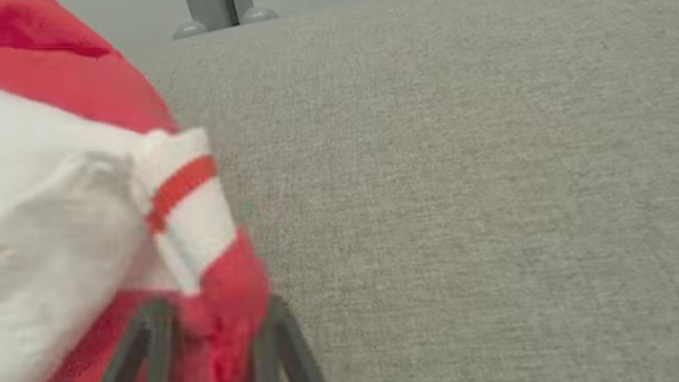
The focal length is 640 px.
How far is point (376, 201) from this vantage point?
7.54 inches

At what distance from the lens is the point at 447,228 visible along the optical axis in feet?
0.59

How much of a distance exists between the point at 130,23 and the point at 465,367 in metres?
0.61

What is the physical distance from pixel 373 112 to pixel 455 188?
0.170 feet

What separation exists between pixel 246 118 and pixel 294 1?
43.7 centimetres

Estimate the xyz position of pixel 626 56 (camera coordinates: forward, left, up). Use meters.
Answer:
(0.238, -0.091, 0.043)

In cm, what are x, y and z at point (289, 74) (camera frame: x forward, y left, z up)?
(26.9, 2.1, 4.7)

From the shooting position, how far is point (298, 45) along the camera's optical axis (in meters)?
0.30

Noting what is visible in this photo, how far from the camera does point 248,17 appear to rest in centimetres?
64.9

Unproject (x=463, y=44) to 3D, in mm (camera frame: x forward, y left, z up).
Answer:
(265, -45, 55)

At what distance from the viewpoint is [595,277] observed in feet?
0.53

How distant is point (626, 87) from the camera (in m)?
0.22

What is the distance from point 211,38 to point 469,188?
19.5cm

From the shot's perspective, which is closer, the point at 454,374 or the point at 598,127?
the point at 454,374

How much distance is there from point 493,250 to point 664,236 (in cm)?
3.8

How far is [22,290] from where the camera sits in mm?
91

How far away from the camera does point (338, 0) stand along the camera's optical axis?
0.65 meters

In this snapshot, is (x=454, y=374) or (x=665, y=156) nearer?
(x=454, y=374)

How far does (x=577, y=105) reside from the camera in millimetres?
217

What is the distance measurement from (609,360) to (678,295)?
0.079 feet
